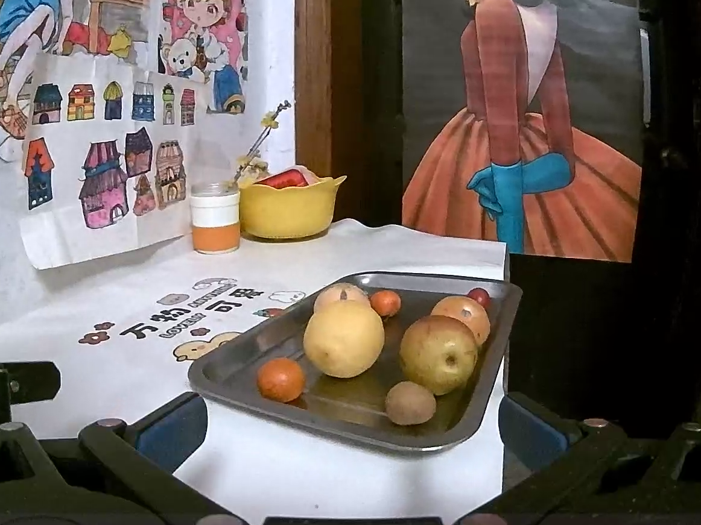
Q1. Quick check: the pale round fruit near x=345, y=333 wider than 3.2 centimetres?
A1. yes

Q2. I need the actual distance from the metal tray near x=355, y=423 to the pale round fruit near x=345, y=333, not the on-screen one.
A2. roughly 7.5 centimetres

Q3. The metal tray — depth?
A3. roughly 24.9 centimetres

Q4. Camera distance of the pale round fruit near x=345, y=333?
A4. roughly 30.8 centimetres

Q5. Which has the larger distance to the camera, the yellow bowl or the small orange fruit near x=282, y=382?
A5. the yellow bowl

